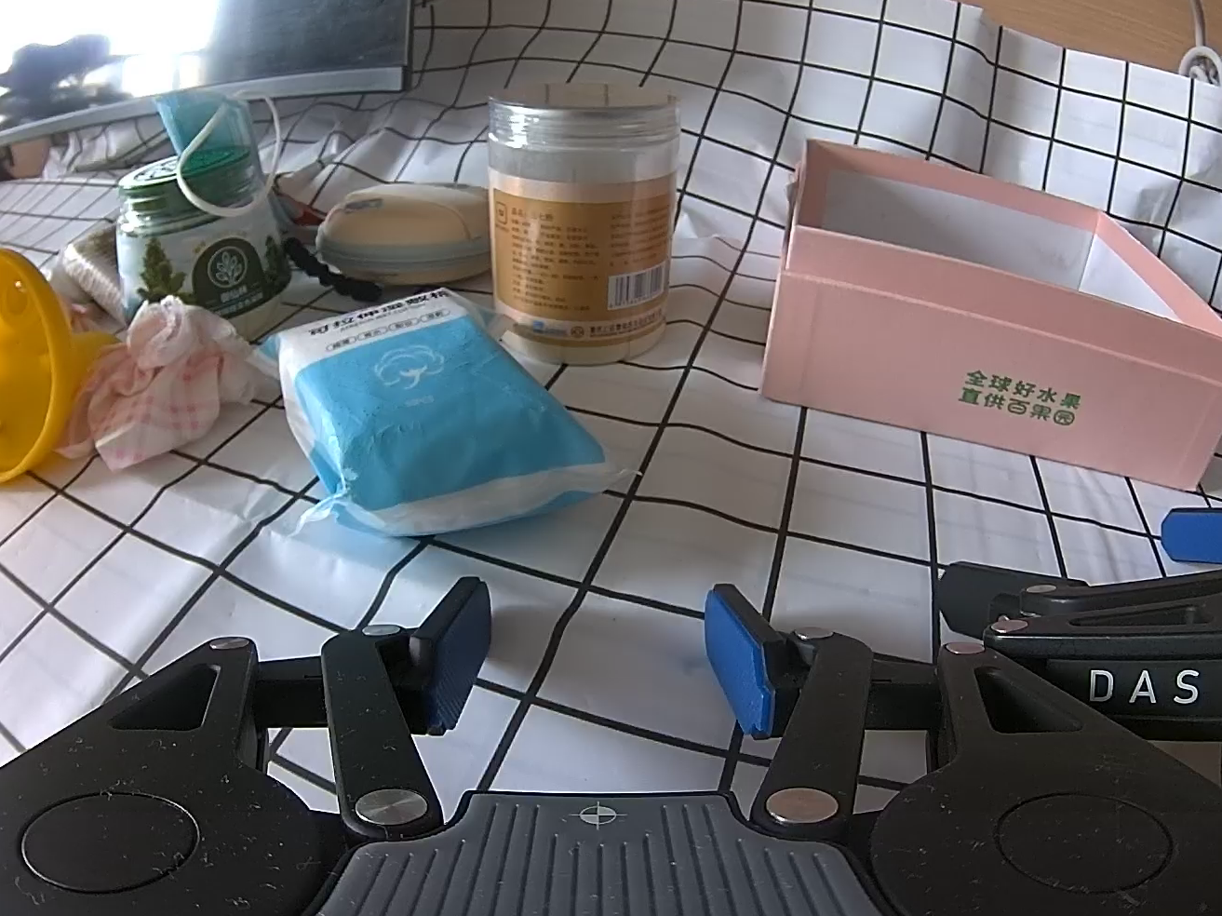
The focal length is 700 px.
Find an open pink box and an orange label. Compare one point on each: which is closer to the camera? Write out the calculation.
Open pink box: at (1003, 343), depth ≈ 21.6 cm
Orange label: at (584, 222), depth ≈ 24.6 cm
Compare the depths: 21.6 < 24.6
Closer to the camera: open pink box
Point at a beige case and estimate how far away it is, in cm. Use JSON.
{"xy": [403, 232], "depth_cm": 31.3}
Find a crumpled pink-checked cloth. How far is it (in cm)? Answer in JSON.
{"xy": [161, 381], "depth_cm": 21.4}
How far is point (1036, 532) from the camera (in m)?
0.20
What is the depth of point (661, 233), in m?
0.26
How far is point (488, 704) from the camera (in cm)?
15.3
